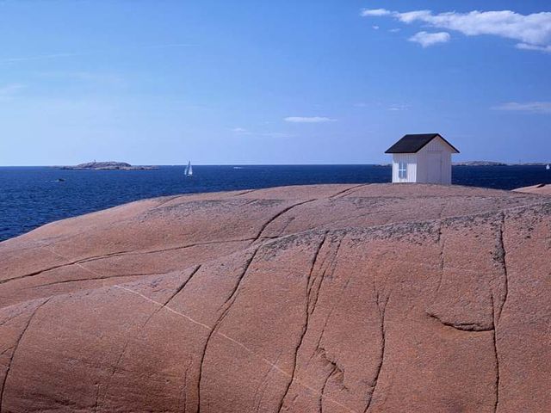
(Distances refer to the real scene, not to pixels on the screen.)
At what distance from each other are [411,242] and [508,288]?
1682mm

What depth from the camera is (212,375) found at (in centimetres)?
1002

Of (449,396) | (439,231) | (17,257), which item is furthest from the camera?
(17,257)

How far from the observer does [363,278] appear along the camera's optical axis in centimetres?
1015

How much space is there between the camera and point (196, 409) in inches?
395

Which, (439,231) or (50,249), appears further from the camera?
(50,249)

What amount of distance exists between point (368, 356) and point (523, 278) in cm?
245

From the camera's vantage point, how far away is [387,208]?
12.7 metres

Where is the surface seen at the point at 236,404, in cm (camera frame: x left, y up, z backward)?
(58, -293, -973)

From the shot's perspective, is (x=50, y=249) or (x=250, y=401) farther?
(x=50, y=249)

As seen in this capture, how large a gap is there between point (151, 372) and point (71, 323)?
1.84m

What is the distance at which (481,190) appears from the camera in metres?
14.3

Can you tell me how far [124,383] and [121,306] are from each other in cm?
134

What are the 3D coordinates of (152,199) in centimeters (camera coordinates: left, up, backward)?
(312, 19, -1678)

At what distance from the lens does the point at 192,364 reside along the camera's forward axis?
402 inches

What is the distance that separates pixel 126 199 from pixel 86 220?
64287 mm

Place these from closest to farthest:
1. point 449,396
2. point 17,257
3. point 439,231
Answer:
point 449,396 < point 439,231 < point 17,257

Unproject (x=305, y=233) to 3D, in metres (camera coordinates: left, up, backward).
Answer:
(-0.52, -0.48, -11.60)

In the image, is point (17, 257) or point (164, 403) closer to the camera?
point (164, 403)

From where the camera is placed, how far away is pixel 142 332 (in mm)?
10695

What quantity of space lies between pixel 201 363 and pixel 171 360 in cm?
53

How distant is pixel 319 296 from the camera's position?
1024 centimetres

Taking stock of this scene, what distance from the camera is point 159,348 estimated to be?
10477 mm
